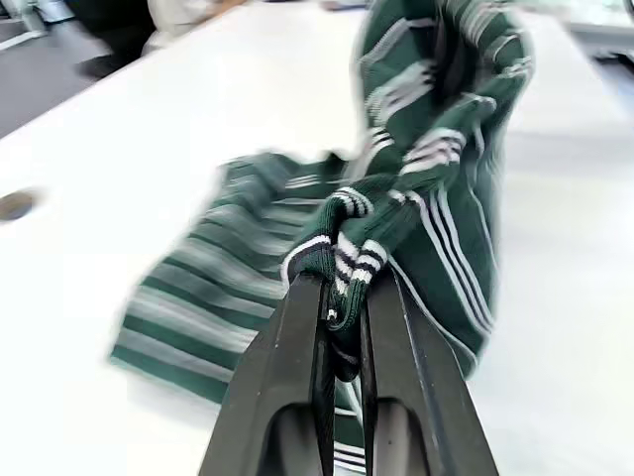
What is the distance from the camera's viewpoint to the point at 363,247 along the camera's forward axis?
7.5 centimetres

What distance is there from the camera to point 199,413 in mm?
163

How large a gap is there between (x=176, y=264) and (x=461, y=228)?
0.578ft

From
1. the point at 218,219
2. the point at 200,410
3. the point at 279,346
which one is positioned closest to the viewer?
the point at 279,346

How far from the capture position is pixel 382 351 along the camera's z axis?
0.190ft

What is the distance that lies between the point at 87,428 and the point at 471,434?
0.692 feet

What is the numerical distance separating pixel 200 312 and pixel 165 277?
34 mm

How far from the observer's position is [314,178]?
0.276 m

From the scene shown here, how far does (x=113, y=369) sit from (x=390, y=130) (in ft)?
0.695

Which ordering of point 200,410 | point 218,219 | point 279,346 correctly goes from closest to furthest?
1. point 279,346
2. point 200,410
3. point 218,219

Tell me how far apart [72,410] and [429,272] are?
0.218m

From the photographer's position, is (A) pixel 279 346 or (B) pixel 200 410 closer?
(A) pixel 279 346

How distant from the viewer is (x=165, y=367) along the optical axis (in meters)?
0.170

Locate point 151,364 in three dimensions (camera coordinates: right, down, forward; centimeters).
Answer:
(-10.0, 6.3, 17.2)

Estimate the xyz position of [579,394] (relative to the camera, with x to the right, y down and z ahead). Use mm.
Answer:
(137, 75, 161)

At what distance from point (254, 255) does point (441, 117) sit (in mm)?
156

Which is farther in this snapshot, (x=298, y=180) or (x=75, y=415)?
(x=298, y=180)

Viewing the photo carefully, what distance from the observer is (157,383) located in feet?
0.585

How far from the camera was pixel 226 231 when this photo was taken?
224 mm

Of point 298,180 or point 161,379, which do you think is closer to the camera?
point 161,379

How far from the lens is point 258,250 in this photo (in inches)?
8.80

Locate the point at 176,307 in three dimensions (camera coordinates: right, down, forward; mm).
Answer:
(-91, 33, 184)

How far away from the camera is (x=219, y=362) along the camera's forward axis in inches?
6.57
